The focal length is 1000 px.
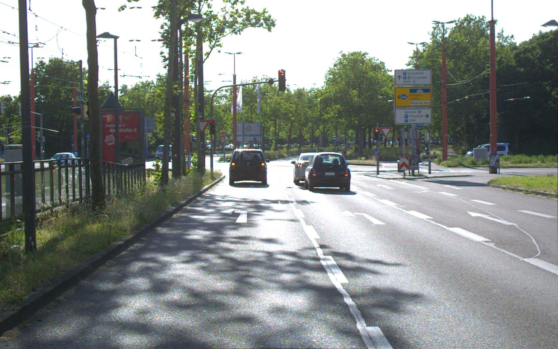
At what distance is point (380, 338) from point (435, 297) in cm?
261

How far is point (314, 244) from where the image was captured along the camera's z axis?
16.7 meters

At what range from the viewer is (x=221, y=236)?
17898 mm

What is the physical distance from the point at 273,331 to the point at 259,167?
3616 centimetres

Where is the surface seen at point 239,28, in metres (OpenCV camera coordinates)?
(-1.84, -6.94, 48.95)

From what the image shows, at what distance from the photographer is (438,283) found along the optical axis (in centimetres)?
1198

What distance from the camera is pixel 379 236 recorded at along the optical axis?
1840cm

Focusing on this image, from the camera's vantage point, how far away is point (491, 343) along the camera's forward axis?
325 inches

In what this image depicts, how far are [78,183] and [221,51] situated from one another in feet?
99.3

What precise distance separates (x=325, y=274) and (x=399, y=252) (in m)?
3.25

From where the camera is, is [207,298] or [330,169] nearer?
[207,298]

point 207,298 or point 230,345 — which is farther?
point 207,298

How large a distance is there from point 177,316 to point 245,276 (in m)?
3.13

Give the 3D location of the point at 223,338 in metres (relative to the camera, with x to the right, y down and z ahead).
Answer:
(-0.44, 1.37, 8.22)

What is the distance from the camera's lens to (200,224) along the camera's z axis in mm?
20530

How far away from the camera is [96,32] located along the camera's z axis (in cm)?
1822

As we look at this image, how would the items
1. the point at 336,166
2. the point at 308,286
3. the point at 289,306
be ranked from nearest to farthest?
the point at 289,306 → the point at 308,286 → the point at 336,166

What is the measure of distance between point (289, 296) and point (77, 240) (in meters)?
4.51

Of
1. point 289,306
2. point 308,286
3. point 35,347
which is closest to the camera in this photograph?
point 35,347

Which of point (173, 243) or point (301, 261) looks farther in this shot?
point (173, 243)

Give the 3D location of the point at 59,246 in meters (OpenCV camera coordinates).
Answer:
(-2.93, 1.01, 13.43)

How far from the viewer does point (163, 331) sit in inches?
335

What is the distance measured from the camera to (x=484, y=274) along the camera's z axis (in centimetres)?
1298
